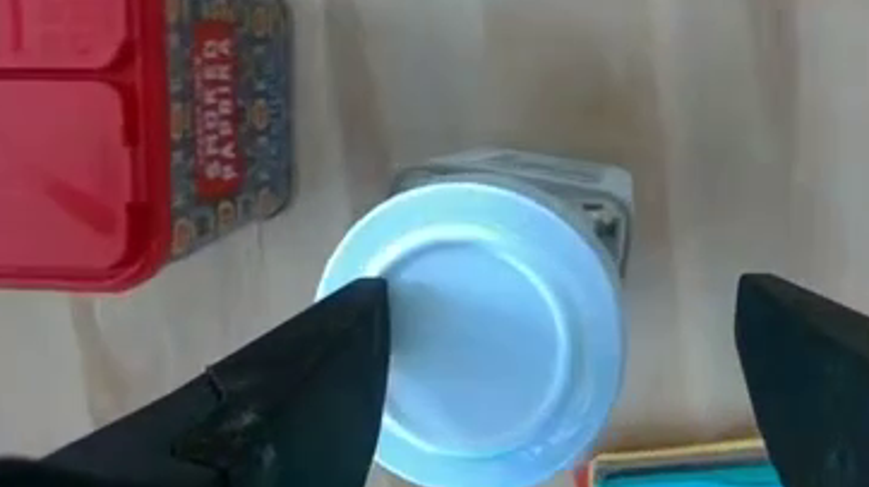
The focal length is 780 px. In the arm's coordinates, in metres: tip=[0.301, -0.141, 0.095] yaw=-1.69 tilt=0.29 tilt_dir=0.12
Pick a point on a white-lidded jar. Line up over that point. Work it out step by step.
White-lidded jar: at (476, 349)
Where the gripper would land: (554, 315)
Offset right in the picture ≈ -0.011 m
Offset up in the picture ≈ -0.003 m
Picture right, in the arm's axes = (cos(yaw), sin(yaw)) = (cos(-1.69), sin(-1.69)) = (-0.119, -0.993)
Picture up, in the arm's axes = (-sin(yaw), cos(yaw)) = (0.993, -0.119)
Move = offset right · picture right + offset up · picture up = -0.011 · (-0.119, -0.993) + (-0.003) · (0.993, -0.119) = (-0.002, 0.011) m
New position = tip + move = (0.301, -0.141) + (-0.002, 0.011) = (0.299, -0.130) m
Distance to move = √((-0.002)² + 0.011²) = 0.011 m
Already lined up (within 0.02 m)? 0.011 < 0.02, so yes
